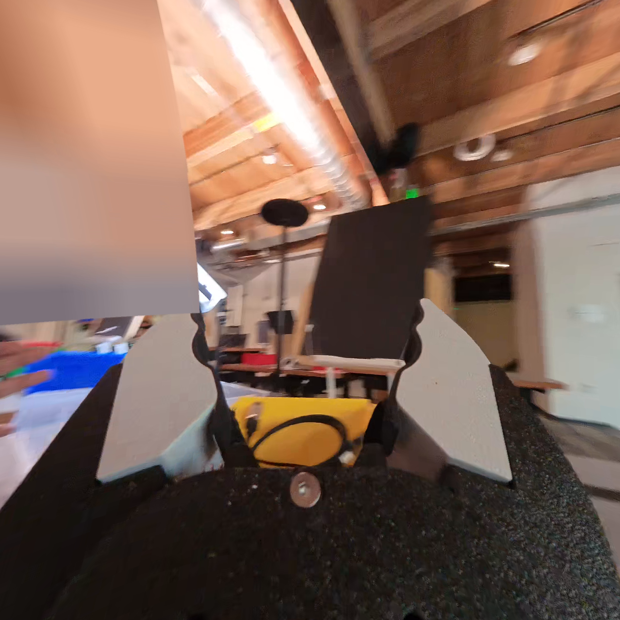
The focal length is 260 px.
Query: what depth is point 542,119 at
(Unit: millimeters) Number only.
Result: 2845
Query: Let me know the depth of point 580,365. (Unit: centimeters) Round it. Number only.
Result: 343
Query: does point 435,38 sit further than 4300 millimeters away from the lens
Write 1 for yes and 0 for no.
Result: 0
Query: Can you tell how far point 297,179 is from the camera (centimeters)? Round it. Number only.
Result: 357
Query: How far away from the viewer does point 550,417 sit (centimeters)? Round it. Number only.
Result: 372
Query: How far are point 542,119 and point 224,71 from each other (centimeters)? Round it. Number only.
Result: 338
